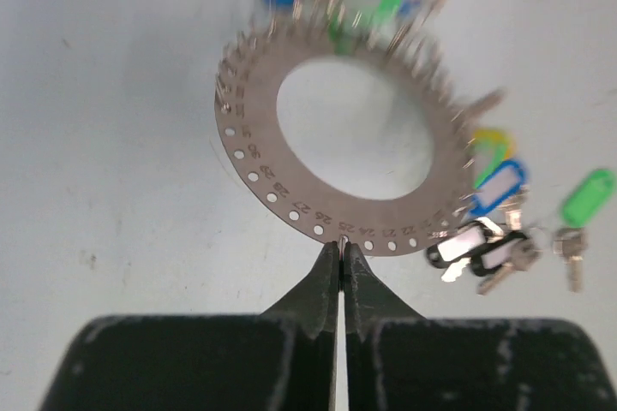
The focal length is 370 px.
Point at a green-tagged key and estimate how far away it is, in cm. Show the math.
Location: (593, 193)
Endpoints: (565, 223), (612, 171)
Apparent size = √((612 − 565)² + (223 − 171)²) = 70 px
Physical size ≈ 5.0 cm
Distance = focal length × physical size ÷ apparent size = 370 × 5.0 ÷ 70 = 26.4 cm
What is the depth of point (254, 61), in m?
0.206
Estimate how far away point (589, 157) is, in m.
0.259
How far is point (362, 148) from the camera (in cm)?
23.7
